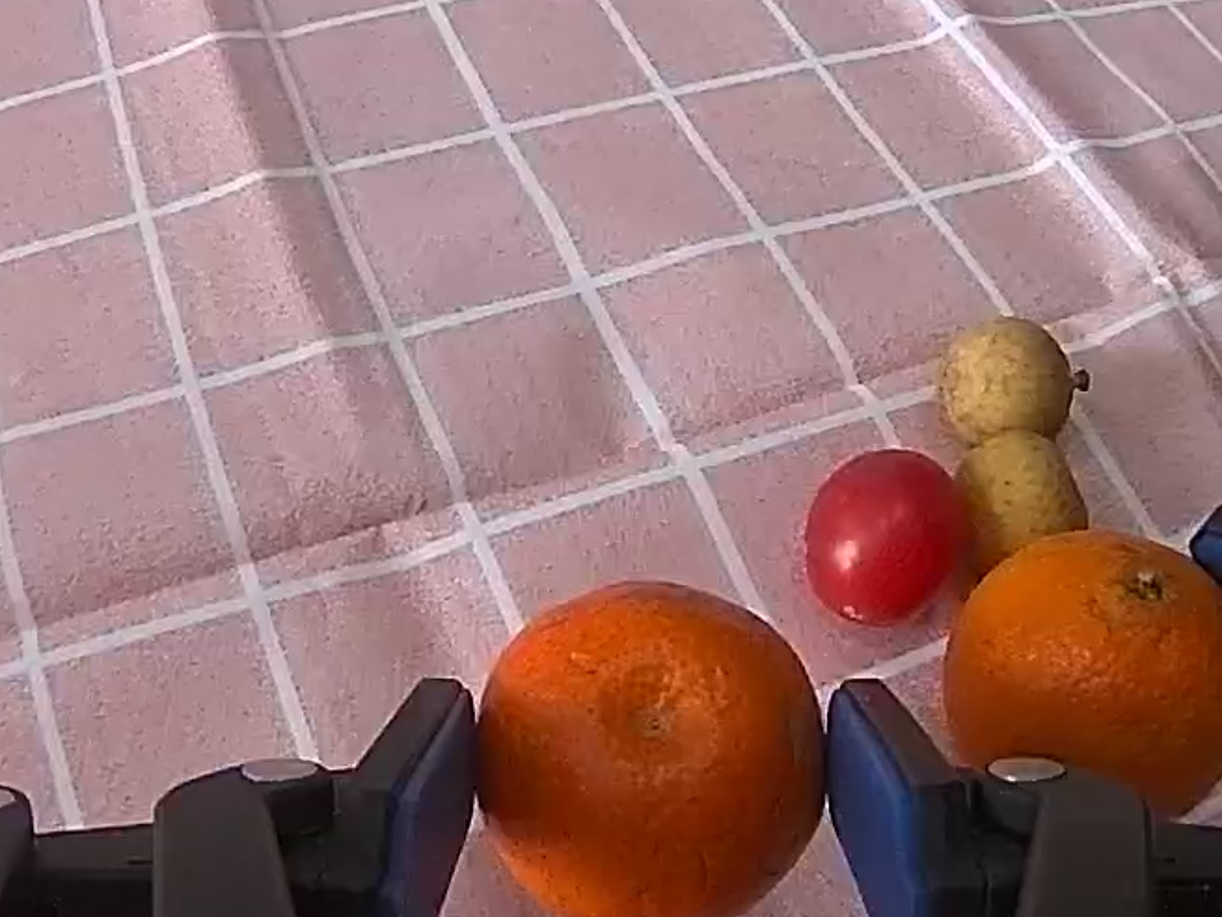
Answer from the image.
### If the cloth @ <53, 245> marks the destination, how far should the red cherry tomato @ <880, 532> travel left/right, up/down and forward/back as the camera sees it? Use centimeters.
15.6 to the left; 5.1 up; 3.9 forward

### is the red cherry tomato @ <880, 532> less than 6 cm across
Yes

